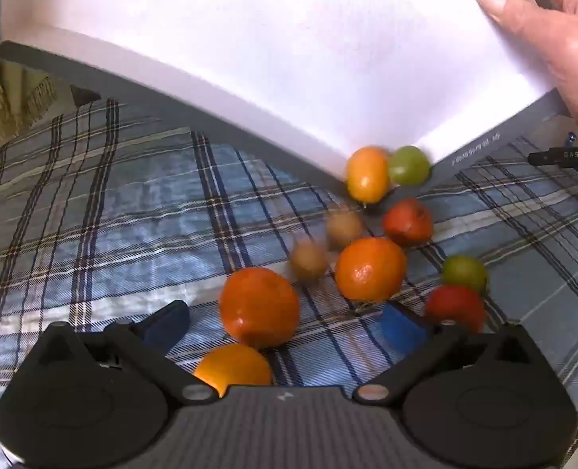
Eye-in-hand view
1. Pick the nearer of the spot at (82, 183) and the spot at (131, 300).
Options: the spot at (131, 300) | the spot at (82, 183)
the spot at (131, 300)
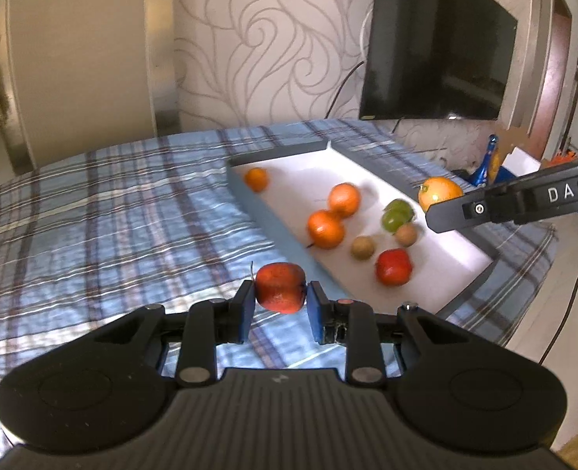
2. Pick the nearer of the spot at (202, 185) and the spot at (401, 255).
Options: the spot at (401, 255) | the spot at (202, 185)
the spot at (401, 255)
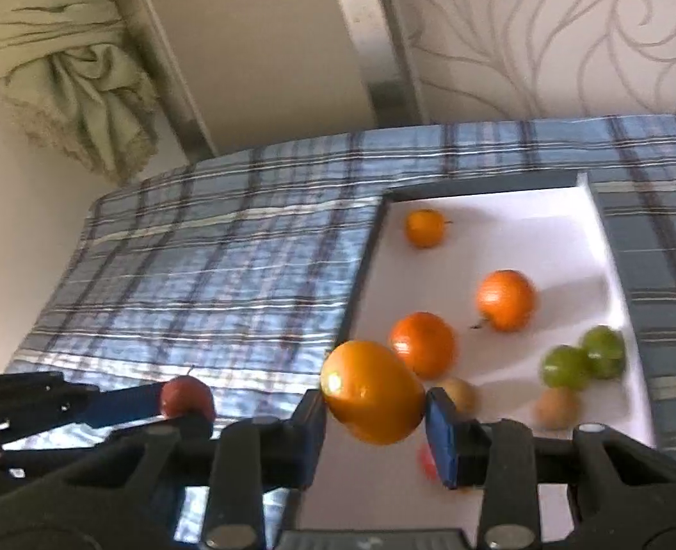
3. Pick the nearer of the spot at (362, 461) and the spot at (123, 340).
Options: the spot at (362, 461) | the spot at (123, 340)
the spot at (362, 461)
